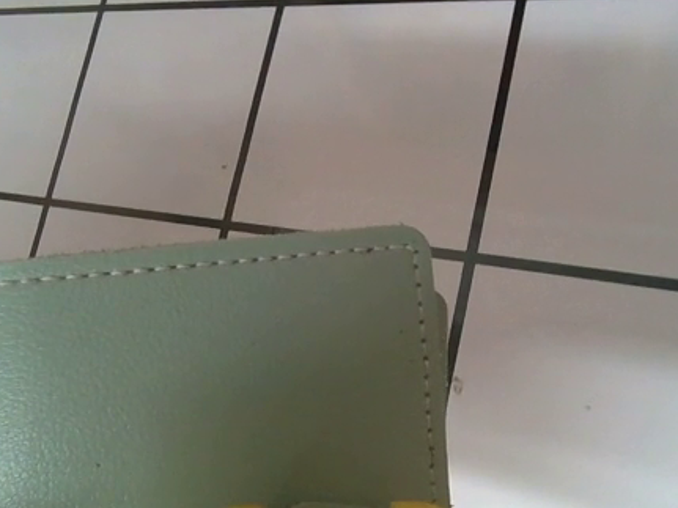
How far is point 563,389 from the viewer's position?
7.74 inches

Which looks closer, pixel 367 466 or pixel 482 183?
pixel 367 466

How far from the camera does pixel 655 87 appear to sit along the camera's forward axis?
21.2 centimetres

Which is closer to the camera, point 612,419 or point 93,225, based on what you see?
point 612,419

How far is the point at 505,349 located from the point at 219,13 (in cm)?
19.3

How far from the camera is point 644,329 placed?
194 mm

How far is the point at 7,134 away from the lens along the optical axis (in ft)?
1.025

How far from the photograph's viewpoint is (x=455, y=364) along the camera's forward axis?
0.689 ft

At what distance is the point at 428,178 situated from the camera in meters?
0.230

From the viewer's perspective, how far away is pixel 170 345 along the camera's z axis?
88mm

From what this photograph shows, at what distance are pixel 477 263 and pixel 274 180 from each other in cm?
8.8

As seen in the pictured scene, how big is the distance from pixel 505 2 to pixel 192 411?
8.15 inches

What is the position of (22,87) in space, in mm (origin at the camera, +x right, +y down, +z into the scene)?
(-161, -85, 317)

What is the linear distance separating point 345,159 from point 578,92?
85 millimetres

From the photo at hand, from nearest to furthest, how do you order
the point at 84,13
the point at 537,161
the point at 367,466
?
the point at 367,466 → the point at 537,161 → the point at 84,13

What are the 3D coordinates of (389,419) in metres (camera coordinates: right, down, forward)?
(0.007, 0.023, 0.086)

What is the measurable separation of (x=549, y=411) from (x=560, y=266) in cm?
4.7

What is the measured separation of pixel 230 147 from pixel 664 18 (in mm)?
164

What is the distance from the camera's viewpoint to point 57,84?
0.309 metres

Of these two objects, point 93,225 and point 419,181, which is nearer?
point 419,181

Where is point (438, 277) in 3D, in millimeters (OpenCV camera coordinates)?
(35, 9, 220)

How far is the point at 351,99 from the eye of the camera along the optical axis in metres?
0.250

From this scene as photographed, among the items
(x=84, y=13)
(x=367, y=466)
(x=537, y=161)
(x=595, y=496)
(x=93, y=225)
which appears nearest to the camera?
(x=367, y=466)
